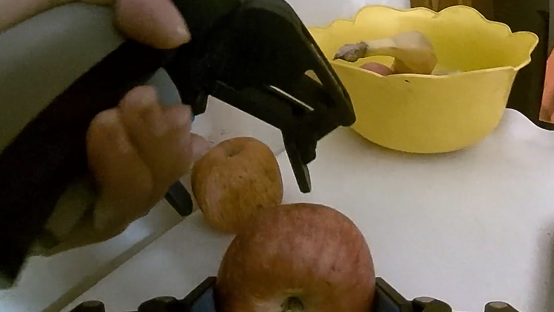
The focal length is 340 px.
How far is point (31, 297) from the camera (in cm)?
17.6
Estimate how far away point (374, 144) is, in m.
0.316
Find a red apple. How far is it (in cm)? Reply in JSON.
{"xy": [295, 282], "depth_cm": 10.9}
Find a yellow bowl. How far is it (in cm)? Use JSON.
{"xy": [403, 112], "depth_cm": 23.9}
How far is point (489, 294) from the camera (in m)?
0.166
